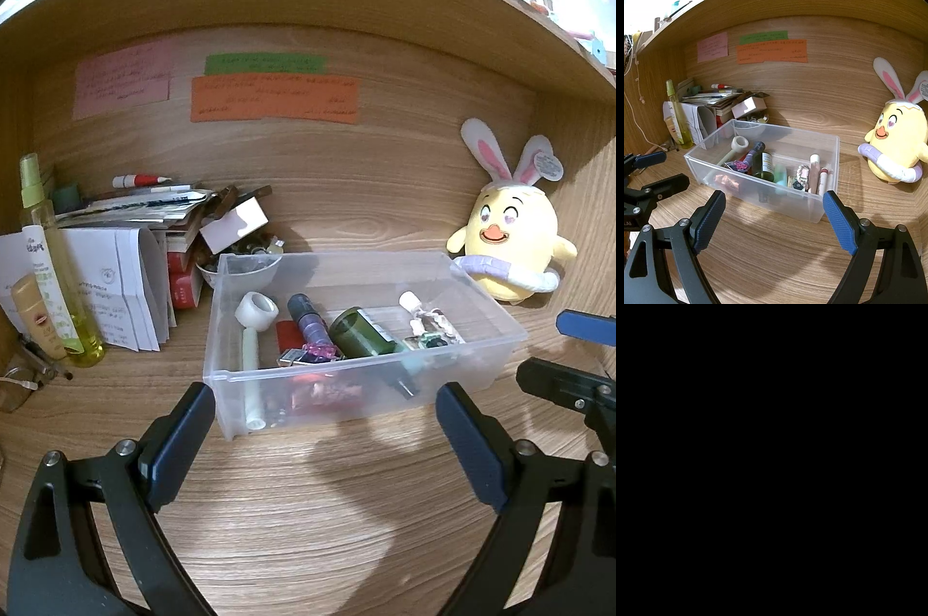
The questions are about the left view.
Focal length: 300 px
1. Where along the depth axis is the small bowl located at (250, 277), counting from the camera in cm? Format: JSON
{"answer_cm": 31}
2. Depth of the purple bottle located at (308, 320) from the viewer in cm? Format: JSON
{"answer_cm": 28}
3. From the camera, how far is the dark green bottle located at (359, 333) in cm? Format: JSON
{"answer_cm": 25}
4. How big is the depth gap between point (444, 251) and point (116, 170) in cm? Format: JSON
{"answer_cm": 16}
